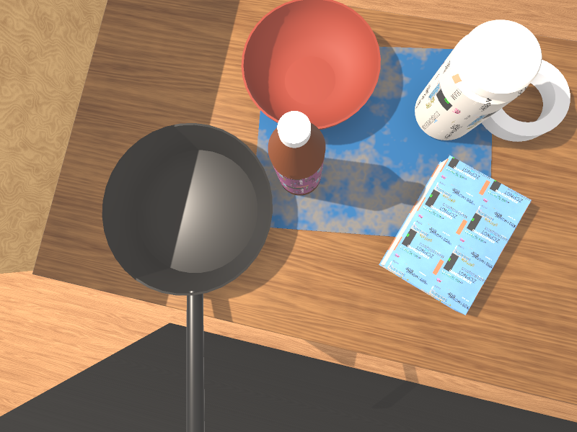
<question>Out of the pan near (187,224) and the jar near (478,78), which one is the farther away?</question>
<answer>the pan</answer>
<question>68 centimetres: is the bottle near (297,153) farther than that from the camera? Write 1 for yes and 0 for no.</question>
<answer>0</answer>
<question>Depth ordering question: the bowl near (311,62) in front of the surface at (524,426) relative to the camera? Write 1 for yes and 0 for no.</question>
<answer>1</answer>
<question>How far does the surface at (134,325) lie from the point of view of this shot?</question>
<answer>roughly 114.5 centimetres</answer>
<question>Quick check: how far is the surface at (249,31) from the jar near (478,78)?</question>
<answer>roughly 34.9 centimetres</answer>
